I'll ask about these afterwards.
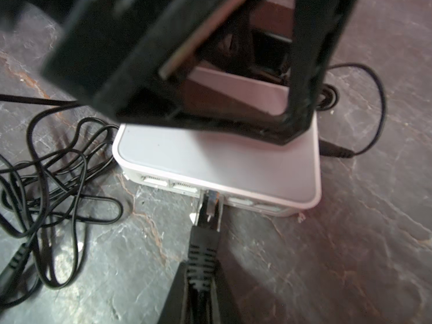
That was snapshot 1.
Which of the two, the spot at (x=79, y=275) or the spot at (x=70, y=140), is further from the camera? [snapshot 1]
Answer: the spot at (x=70, y=140)
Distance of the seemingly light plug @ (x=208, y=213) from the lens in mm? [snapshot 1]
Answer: 88 millimeters
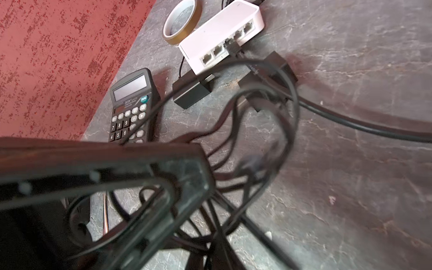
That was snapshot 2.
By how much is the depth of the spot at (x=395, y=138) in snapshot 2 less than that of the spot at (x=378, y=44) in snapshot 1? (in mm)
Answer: 30 millimeters
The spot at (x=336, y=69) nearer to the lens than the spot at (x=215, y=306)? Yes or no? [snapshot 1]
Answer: no
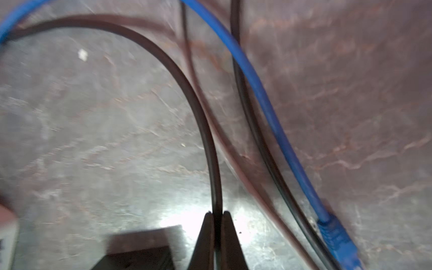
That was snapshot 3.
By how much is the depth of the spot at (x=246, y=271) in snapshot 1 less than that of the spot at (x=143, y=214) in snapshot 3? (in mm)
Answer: 39 millimeters
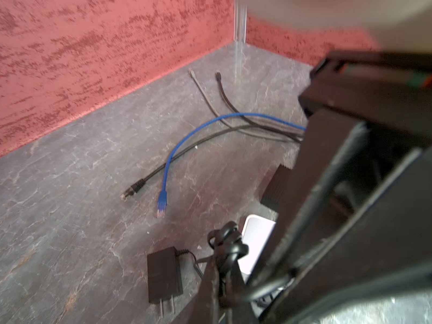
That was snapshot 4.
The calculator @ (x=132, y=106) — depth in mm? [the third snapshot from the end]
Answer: 361 millimeters
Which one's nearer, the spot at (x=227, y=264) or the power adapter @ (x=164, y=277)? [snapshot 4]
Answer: the spot at (x=227, y=264)
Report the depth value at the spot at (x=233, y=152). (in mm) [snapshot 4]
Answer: 361 millimeters
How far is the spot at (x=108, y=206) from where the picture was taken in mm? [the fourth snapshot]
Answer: 306 millimeters
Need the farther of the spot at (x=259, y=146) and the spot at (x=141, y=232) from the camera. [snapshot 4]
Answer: the spot at (x=259, y=146)
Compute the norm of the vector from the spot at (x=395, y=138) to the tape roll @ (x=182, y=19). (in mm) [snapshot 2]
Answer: 371 millimeters
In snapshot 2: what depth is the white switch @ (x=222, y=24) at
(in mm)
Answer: 278 millimeters
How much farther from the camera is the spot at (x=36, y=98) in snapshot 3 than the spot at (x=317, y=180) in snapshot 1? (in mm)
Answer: 56 millimeters
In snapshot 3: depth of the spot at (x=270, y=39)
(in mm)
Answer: 107 millimeters
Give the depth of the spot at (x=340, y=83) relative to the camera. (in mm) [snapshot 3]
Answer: 102 millimeters
